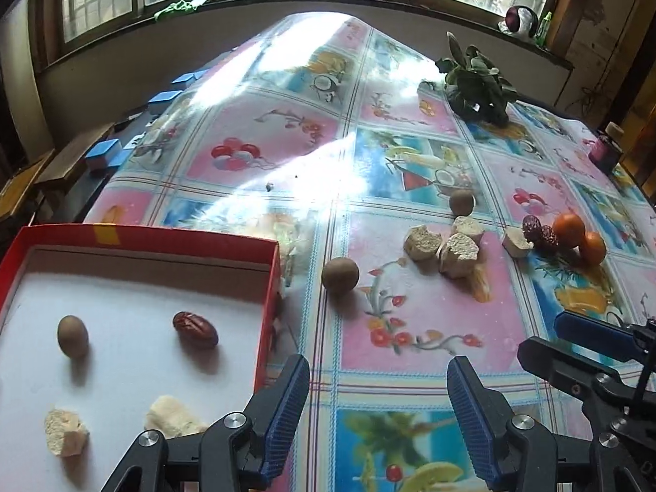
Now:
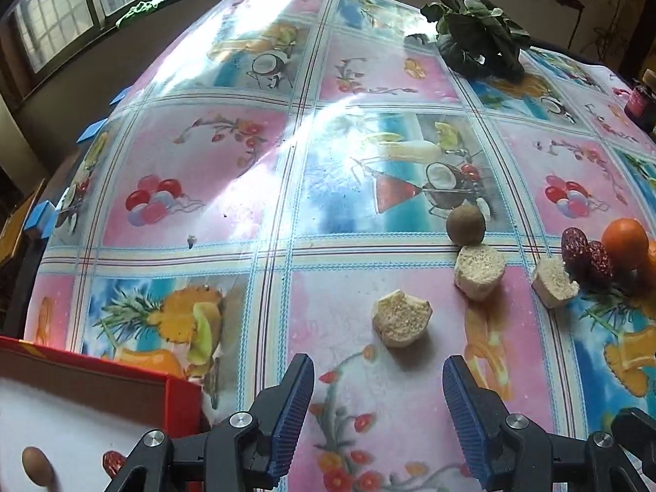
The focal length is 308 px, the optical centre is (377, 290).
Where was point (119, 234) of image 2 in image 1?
[203, 172]
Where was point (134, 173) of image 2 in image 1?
[219, 133]
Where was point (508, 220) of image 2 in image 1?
[487, 208]
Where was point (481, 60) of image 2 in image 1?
[476, 108]
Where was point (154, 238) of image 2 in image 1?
[235, 180]
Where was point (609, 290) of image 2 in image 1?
[557, 258]
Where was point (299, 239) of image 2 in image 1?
[354, 197]
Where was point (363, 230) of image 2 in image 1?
[395, 198]
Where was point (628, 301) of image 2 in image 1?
[572, 268]
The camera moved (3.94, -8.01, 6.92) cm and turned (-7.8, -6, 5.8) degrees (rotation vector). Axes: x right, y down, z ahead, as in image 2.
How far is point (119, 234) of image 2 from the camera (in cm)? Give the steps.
Match in image 1: (203, 172)
Lens distortion: too large to triangulate
Estimated depth: about 15.5 cm
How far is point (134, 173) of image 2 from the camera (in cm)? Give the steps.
Match in image 1: (219, 133)
Lens distortion: too large to triangulate
Estimated depth: about 16.3 cm
